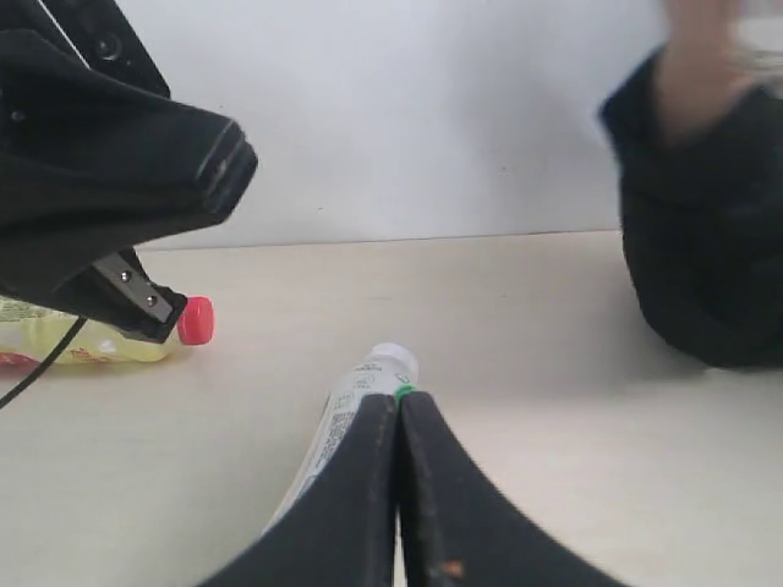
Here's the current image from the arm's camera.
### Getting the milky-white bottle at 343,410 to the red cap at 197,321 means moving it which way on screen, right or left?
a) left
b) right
a

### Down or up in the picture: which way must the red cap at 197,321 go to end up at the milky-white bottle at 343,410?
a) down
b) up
a

